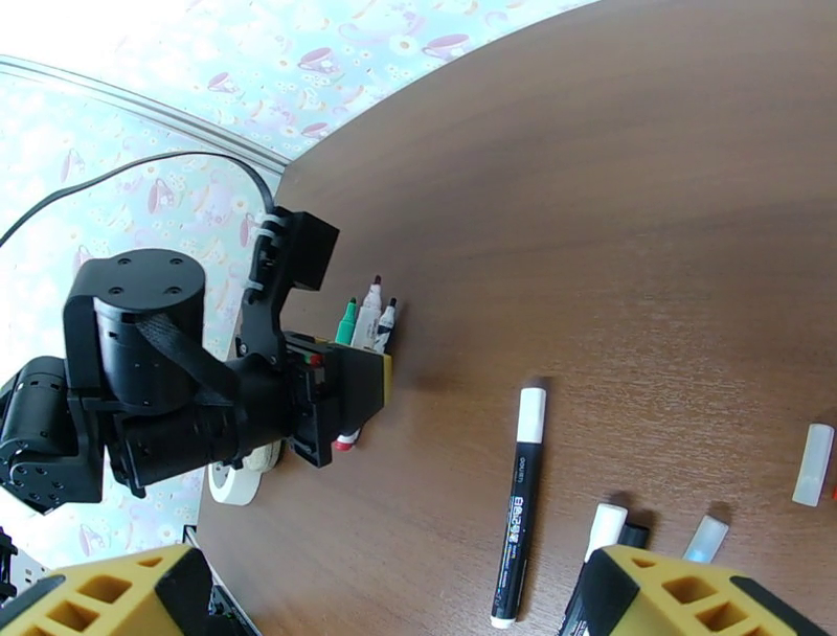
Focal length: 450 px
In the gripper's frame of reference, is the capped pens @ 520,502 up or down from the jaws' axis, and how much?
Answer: down: 9.7 centimeters
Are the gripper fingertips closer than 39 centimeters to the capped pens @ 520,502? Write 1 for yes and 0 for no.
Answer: 1
